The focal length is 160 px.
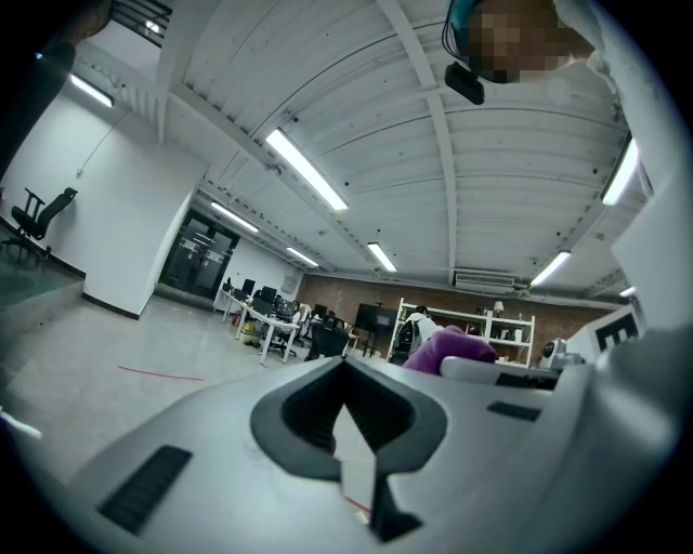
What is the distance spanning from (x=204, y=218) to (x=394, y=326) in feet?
20.34

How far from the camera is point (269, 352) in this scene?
291.4 centimetres

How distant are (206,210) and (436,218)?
5360 millimetres

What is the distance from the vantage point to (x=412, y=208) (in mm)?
2125

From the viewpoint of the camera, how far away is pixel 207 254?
3990 mm

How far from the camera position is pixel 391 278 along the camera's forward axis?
464.2 cm

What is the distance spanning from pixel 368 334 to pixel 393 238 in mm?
2655

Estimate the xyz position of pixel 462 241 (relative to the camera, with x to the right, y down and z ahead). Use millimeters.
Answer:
(1979, -607, 2404)

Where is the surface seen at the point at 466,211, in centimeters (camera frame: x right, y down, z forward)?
(158.3, -87.5, 179.2)

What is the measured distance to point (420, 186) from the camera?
1.72 meters

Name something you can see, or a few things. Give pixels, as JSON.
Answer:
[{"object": "cloth", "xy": [449, 347]}]

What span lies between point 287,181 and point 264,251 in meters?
3.72

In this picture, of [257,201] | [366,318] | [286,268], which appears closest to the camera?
[257,201]

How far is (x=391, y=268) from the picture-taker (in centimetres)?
356.1

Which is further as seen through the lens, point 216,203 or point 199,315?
point 199,315

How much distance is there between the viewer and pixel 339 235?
10.323ft

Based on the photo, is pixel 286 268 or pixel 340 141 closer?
pixel 340 141

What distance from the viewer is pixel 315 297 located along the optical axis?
225.78 inches
